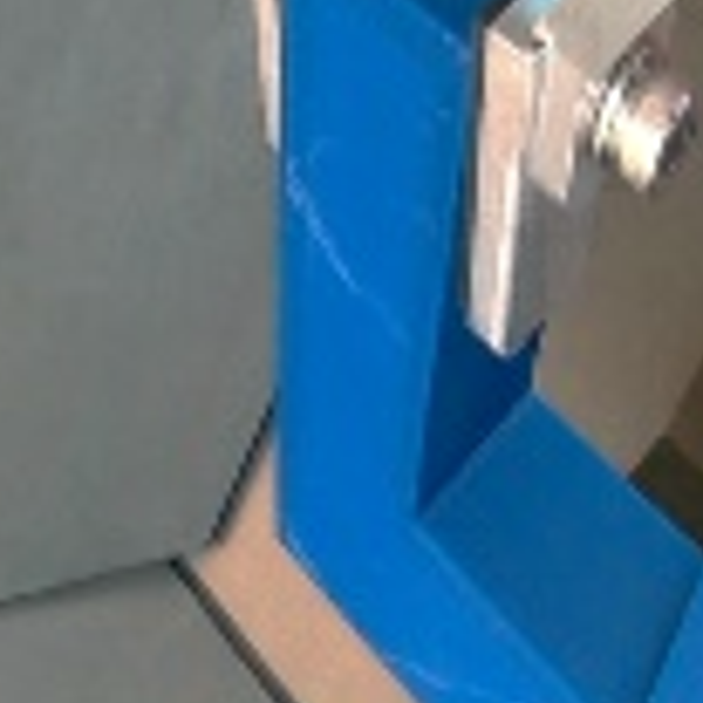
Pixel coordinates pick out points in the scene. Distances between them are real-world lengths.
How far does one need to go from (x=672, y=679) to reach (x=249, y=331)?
351 mm

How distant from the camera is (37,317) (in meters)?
0.455

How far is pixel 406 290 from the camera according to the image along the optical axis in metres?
0.140

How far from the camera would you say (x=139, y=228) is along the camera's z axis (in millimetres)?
451

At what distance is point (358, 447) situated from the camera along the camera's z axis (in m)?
0.163

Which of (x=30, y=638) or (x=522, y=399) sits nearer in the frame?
(x=522, y=399)

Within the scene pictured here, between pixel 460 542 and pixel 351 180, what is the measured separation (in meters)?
0.046

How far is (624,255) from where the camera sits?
0.410 metres

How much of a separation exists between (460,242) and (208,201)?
32.9 centimetres

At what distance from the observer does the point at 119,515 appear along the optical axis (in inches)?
19.08

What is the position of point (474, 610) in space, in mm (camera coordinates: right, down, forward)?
(18, 29, 158)

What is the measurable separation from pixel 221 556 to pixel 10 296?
0.130 m

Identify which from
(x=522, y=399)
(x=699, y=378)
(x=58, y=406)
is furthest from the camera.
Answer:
(x=58, y=406)

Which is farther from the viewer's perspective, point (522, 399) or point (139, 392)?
point (139, 392)

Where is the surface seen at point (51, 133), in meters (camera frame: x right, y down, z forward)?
(-0.122, -0.066, 0.436)

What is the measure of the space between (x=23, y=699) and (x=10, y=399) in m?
0.101

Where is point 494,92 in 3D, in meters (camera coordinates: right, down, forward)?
(0.015, -0.021, 0.115)

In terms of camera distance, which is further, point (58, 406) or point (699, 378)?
point (58, 406)

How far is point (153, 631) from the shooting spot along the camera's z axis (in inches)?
19.21

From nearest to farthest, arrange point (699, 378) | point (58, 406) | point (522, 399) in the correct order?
point (522, 399)
point (699, 378)
point (58, 406)

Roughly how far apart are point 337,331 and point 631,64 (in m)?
0.059

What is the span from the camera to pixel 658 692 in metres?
0.133

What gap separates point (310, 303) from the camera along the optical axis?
157 mm
